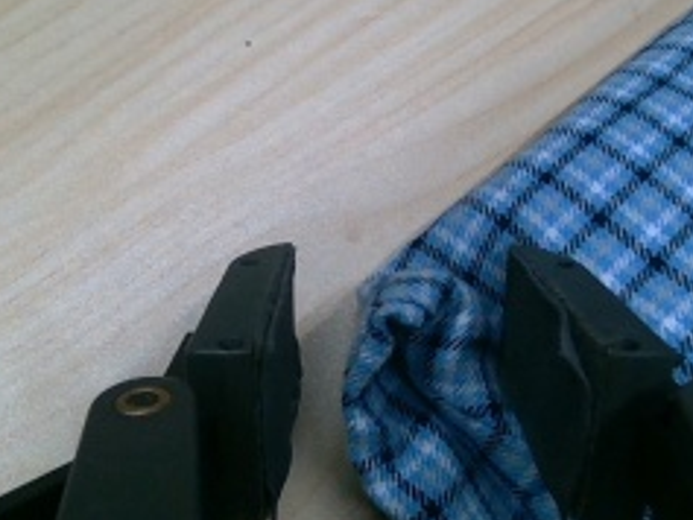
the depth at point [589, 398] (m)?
0.070 meters.
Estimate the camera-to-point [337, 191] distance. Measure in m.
0.124 meters.
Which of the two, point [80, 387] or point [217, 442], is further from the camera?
Point [80, 387].
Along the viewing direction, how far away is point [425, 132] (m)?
0.131 meters.
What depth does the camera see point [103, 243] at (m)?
0.117 meters.
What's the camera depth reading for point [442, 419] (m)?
0.091 meters.
